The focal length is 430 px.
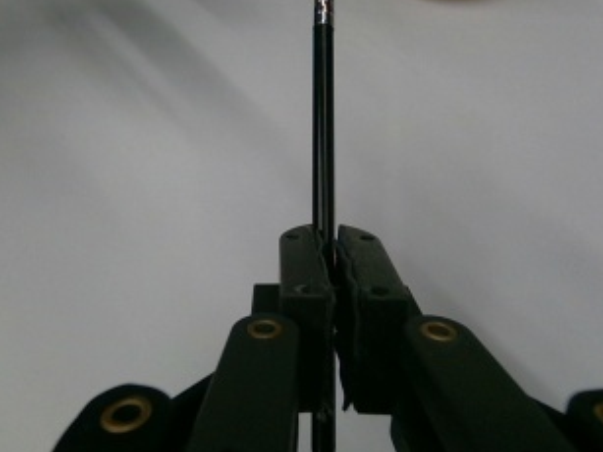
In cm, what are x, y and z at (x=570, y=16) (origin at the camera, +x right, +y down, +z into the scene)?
(13.4, -10.4, 21.8)

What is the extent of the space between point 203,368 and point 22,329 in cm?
8.5

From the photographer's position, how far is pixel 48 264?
0.191 m

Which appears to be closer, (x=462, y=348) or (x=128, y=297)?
(x=462, y=348)

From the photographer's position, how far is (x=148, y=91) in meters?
0.230

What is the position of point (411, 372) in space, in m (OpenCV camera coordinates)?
(0.017, 0.022, 0.066)

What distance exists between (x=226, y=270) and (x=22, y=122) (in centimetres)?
15.6

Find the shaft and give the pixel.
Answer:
(323, 118)

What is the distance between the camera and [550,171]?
18.2cm

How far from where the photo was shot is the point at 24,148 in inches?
8.81

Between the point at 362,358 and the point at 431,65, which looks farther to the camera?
the point at 431,65

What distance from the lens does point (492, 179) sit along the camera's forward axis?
18.4 centimetres

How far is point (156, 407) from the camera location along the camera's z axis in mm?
56

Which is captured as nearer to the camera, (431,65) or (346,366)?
(346,366)

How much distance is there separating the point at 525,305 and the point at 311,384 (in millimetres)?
116

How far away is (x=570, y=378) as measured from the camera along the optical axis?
148 millimetres

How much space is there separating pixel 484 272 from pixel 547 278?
2.2cm

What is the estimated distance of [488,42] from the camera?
217 mm
